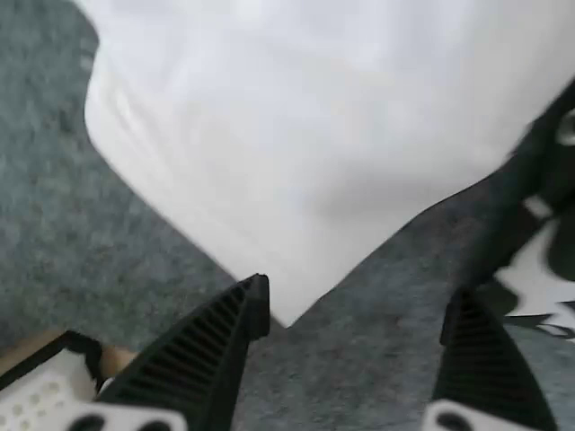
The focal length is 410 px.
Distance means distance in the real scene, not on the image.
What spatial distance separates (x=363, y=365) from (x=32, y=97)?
16.7cm

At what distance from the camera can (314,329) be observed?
0.576 feet

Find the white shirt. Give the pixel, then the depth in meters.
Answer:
(314,153), 0.146 meters

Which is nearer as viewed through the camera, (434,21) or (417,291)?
(434,21)

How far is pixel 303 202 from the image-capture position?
6.04 inches

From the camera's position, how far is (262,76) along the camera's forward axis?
5.35 inches

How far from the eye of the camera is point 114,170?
14.8cm

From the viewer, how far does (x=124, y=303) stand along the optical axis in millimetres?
170

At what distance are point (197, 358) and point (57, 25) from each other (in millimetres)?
112

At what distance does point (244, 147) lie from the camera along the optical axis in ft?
0.48

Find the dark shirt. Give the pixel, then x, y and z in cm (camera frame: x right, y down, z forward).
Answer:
[548, 171], at (9.2, -1.4, 14.2)

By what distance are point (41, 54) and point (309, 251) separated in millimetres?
115

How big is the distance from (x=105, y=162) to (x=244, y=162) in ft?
0.16

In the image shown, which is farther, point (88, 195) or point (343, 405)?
point (343, 405)

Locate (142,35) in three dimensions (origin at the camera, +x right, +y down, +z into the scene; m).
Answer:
(-0.045, -0.056, 0.131)

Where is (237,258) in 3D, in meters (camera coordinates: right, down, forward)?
(-0.018, 0.019, 0.162)

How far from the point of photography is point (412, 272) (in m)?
0.17

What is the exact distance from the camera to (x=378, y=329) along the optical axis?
0.18 meters
